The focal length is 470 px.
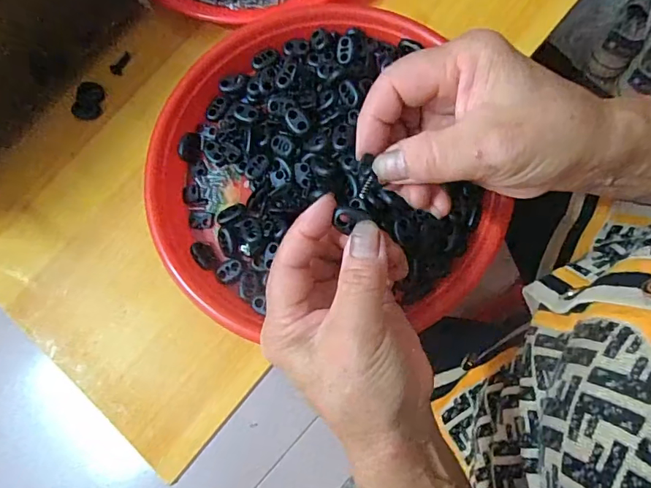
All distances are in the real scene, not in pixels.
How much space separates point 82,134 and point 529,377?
36.1cm

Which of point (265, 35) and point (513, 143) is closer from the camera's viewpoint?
point (513, 143)

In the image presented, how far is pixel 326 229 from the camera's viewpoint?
227 mm

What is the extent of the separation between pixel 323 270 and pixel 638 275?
150mm

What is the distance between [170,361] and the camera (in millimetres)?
315

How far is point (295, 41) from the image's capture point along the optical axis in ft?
1.117

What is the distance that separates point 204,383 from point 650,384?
9.67 inches

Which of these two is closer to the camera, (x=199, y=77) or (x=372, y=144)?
(x=372, y=144)

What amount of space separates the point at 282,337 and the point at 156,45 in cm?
26.9

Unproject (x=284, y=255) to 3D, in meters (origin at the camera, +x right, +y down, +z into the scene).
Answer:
(-0.020, 0.005, 0.224)

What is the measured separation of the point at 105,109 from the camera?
364mm

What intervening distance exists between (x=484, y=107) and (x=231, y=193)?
0.192 meters

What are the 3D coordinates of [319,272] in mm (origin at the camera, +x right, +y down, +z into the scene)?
(-3, 15, 250)

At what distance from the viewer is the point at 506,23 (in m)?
0.357

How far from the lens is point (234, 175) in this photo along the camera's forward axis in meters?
0.333

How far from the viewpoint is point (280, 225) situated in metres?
0.307

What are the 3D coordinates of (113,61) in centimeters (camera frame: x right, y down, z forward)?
(-16.5, -14.2, 36.3)

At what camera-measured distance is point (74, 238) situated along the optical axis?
34.4 cm

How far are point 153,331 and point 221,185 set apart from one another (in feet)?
0.366

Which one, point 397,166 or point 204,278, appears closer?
point 397,166

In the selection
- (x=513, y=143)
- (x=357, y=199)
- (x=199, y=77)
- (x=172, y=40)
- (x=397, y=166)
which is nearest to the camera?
(x=513, y=143)

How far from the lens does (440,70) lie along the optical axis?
20.6cm

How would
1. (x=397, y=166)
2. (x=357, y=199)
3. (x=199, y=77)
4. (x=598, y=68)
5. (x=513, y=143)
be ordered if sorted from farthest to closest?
(x=598, y=68) → (x=199, y=77) → (x=357, y=199) → (x=397, y=166) → (x=513, y=143)
